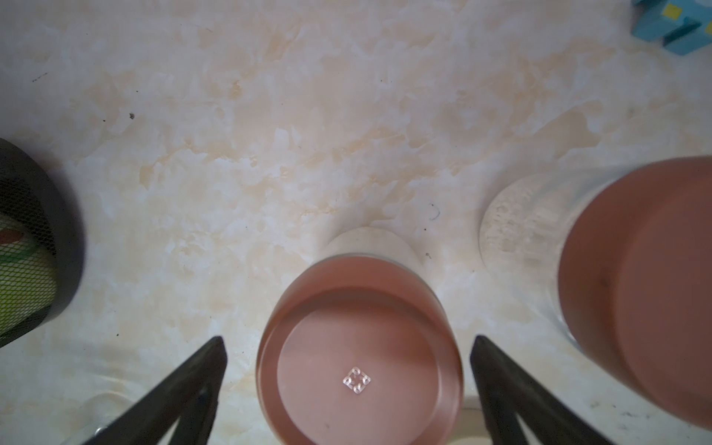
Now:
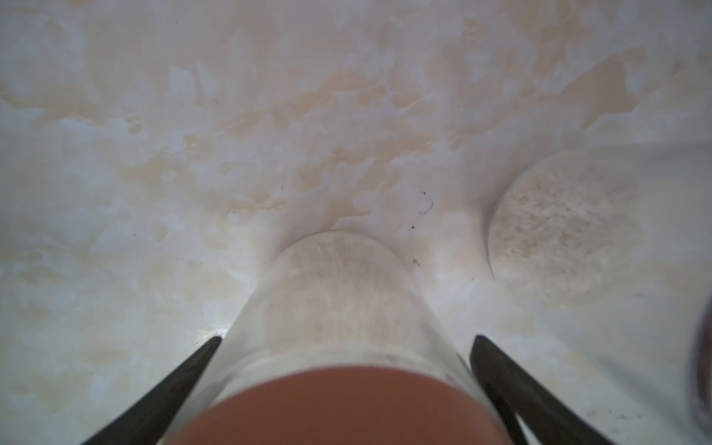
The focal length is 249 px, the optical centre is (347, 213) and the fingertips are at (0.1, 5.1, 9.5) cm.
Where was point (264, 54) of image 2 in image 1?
[329, 119]
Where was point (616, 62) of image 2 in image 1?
[577, 112]
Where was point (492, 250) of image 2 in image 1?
[481, 247]
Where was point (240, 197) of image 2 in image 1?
[310, 205]
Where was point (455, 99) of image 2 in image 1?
[453, 142]
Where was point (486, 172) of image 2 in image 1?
[477, 190]
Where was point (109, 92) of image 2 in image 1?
[242, 143]
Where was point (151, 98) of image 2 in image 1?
[264, 146]
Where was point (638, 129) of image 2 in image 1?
[603, 158]
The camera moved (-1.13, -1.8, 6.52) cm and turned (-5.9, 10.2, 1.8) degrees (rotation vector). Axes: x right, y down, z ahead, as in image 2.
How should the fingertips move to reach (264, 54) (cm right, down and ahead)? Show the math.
Match in image 1: (329, 119)
Lens distortion: small
Corrected for the turn = (329, 119) rotated by (5.9, -10.2, -1.8) degrees = (278, 86)
Parallax in y = 86 - 54 = 32 px
Pixels from centre = 86 - 213 = -127 px
Depth = (focal length × move down - pixels from centre × move ahead) / parallax = (249 × (-1.8) - (-127) × 6.52) / 32 = (-448.2 - (-828.04)) / 32 = 379.84 / 32 = 11.9 cm
Right of the camera ≈ -4.0 cm
Down from the camera ≈ -7.1 cm
From the fingertips = (right, down, depth) - fingertips = (-4.0, -7.1, 11.9) - (0.1, 5.1, 9.5) = (-4.1, -12.2, 2.4) cm
Between the fingers? no
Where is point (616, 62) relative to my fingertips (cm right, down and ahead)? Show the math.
Match in image 1: (577, 112)
Lens distortion: small
Corrected for the turn = (577, 112) rotated by (5.9, -10.2, -1.8) degrees = (511, 91)
Parallax in x = 511 - 616 = -105 px
Pixels from centre = 511 - 347 = 164 px
Depth = (focal length × move right - pixels from centre × move ahead) / parallax = (249 × (-1.13) - 164 × 6.52) / (-105) = (-281.37 - 1069.28) / (-105) = -1350.65 / (-105) = 12.9 cm
Right of the camera ≈ 14.0 cm
Down from the camera ≈ -7.3 cm
From the fingertips = (right, down, depth) - fingertips = (14.0, -7.3, 12.9) - (0.1, 5.1, 9.5) = (13.9, -12.4, 3.4) cm
Between the fingers? no
